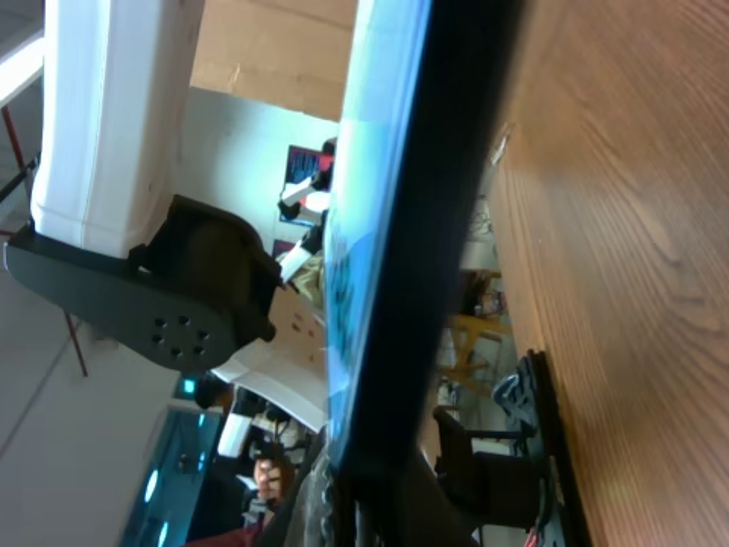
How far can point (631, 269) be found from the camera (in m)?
0.427

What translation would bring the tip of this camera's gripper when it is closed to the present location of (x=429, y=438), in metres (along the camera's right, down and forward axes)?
(0.050, 0.100, 0.306)

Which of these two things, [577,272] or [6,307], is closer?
[577,272]

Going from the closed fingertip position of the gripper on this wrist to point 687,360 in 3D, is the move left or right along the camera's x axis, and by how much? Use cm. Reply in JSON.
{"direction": "right", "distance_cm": 23.0}

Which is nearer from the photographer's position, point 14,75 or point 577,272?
point 577,272

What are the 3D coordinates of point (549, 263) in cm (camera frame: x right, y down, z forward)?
(21.8, -1.2, 57.6)

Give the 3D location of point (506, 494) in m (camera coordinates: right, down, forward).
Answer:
(0.126, 0.196, 0.433)

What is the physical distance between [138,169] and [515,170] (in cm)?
60.9

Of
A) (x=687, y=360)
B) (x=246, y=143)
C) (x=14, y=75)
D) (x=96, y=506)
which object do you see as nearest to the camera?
(x=687, y=360)

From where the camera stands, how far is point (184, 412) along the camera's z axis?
180.34 inches

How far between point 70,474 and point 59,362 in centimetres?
94.7

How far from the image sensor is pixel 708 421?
317 millimetres

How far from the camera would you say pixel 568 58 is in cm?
64.0

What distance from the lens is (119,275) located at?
0.258 m

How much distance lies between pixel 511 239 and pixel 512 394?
0.789 feet

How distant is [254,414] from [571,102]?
81.7cm

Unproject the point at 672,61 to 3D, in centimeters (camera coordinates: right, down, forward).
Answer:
(27.6, -19.0, 42.9)

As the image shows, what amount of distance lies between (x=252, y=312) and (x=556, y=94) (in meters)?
0.552

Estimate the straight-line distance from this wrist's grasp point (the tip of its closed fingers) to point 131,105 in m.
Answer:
0.197

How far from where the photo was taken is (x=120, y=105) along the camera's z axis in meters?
0.220

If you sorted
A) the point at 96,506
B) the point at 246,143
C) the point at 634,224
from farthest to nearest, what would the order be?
the point at 96,506, the point at 246,143, the point at 634,224

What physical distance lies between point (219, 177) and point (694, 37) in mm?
3674

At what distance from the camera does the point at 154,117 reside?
22.6 cm

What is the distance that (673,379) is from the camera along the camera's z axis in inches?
13.98

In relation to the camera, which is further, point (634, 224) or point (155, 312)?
point (634, 224)

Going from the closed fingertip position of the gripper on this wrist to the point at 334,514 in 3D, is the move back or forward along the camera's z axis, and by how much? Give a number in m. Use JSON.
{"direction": "back", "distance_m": 0.032}

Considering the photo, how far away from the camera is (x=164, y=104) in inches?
8.96
